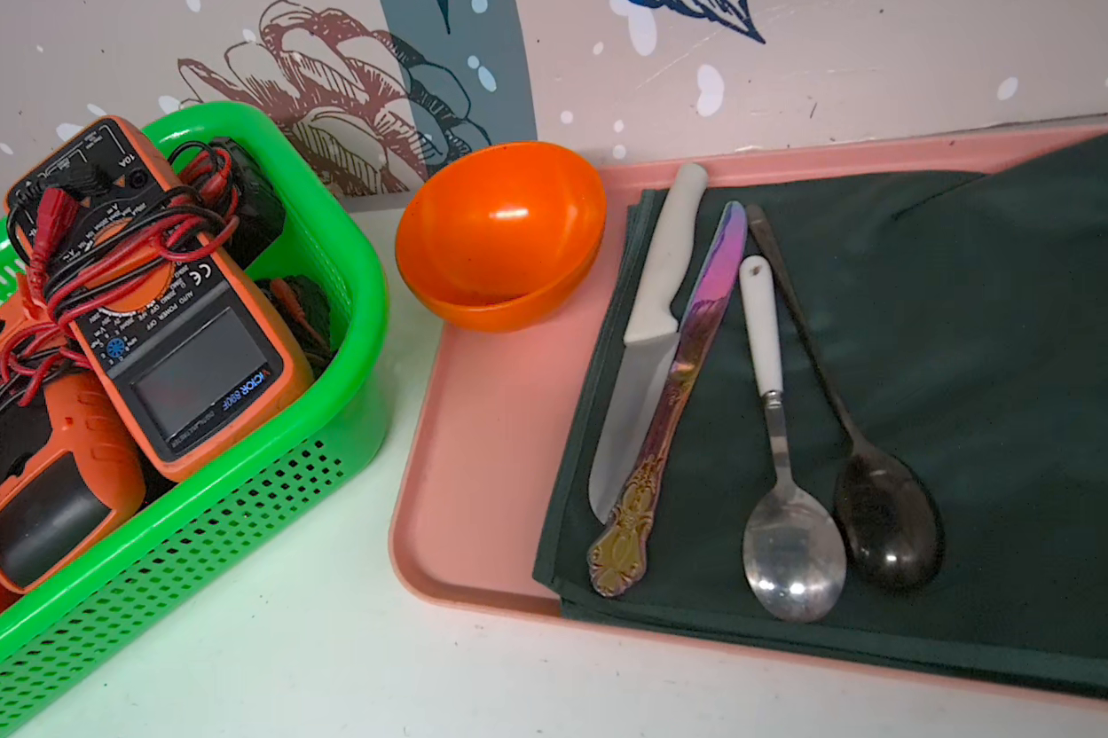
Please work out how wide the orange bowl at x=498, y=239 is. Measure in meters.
I'd put it at 0.110 m.
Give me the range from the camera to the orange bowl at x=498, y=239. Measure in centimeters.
I'd estimate 34.8 cm.
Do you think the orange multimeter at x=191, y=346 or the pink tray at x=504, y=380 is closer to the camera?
Looks like the orange multimeter.
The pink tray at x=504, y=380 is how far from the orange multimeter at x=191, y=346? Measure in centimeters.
My estimate is 15.9 cm.
